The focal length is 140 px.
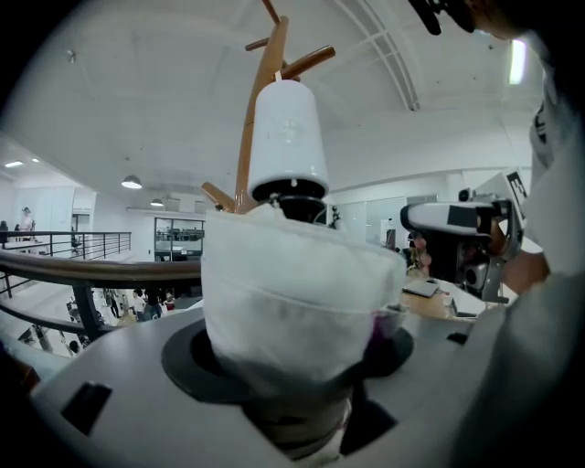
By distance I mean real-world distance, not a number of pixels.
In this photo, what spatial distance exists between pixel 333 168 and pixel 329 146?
0.598 metres

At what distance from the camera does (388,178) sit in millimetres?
2166

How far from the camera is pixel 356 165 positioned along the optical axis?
2.657 m

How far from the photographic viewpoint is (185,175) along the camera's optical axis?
12.619 feet

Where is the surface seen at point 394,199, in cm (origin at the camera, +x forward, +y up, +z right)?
(364.6, 106.8, 314.9)

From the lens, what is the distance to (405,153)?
182.4 centimetres

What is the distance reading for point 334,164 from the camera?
3079 mm

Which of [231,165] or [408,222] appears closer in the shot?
[408,222]

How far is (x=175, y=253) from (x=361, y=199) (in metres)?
8.060

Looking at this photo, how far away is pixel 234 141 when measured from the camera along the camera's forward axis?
2.943 metres

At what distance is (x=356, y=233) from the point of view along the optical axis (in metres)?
4.767

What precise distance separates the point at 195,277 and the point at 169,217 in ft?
22.166

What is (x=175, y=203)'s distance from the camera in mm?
4272

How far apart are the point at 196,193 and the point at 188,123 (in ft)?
10.233

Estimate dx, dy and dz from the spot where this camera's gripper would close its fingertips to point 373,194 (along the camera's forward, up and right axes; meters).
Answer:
(3.928, 1.358, 2.624)

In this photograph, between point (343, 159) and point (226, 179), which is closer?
point (343, 159)

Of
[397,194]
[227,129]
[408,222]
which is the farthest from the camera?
[397,194]

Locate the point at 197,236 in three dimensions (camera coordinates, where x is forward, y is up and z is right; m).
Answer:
(5.854, -0.102, -4.525)

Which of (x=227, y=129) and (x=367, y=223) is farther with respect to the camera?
(x=367, y=223)

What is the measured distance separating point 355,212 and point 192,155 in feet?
18.197

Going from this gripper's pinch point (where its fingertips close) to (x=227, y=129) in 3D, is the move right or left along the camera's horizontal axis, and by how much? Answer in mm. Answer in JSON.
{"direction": "left", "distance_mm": 1500}

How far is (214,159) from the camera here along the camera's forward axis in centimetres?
347.1

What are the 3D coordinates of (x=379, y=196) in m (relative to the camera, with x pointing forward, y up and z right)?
(3.956, 1.236, 2.819)

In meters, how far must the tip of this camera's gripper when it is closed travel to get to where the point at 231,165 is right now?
4.825

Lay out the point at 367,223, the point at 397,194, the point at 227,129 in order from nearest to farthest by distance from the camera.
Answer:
the point at 227,129 < the point at 397,194 < the point at 367,223

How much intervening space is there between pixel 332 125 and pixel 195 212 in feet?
19.381
